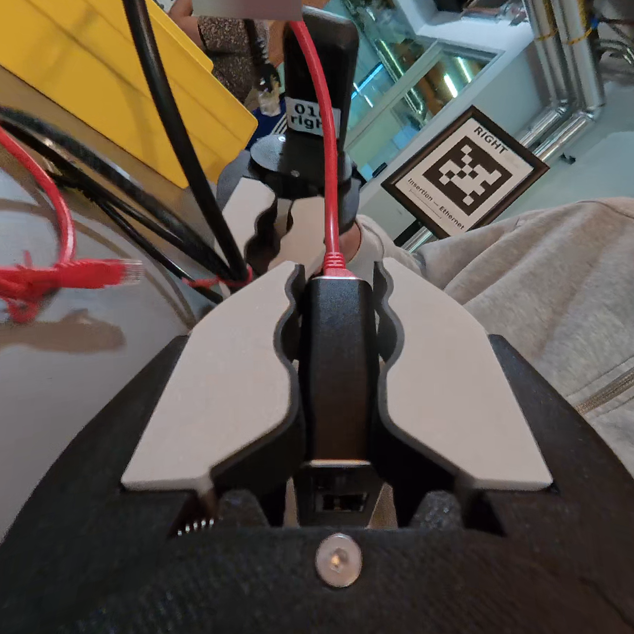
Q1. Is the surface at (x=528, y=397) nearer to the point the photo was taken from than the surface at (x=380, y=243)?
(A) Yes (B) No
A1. A

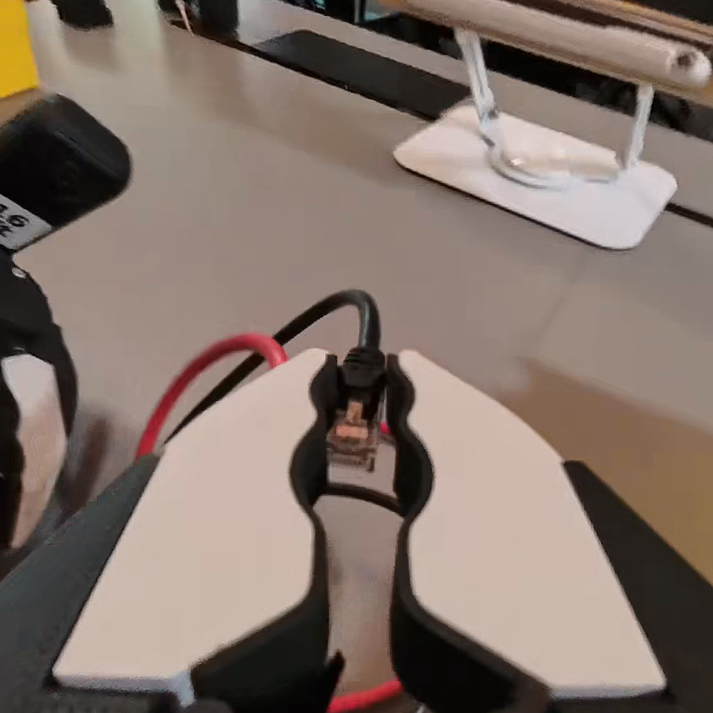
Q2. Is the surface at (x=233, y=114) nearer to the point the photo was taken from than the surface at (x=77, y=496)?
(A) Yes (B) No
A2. B

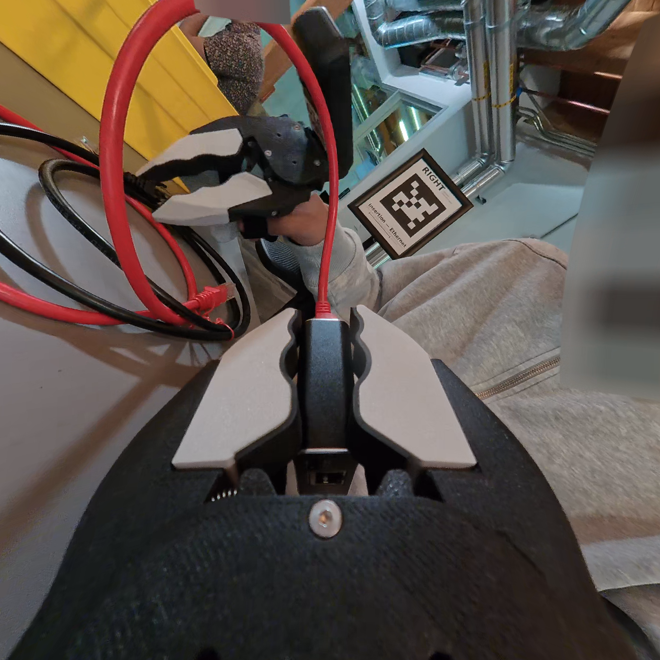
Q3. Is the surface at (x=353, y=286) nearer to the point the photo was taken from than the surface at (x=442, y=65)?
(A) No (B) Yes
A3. B

